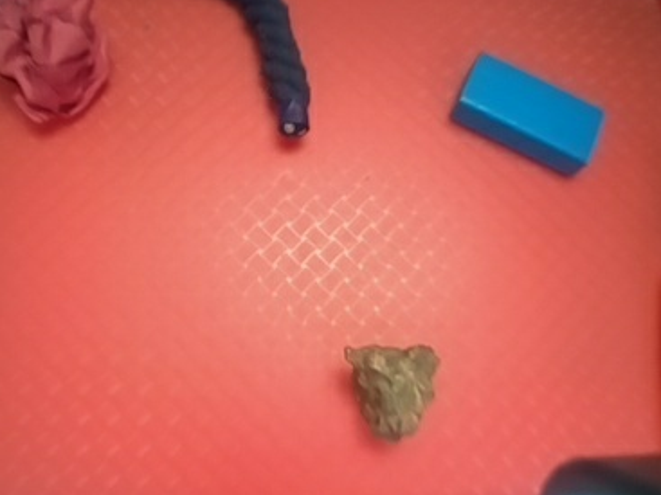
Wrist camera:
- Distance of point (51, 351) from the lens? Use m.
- 0.227 m
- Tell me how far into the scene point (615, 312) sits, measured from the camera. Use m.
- 0.252 m
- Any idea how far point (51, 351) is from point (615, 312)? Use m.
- 0.234 m
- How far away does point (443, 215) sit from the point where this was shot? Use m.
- 0.257 m
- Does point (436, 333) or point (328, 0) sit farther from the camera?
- point (328, 0)
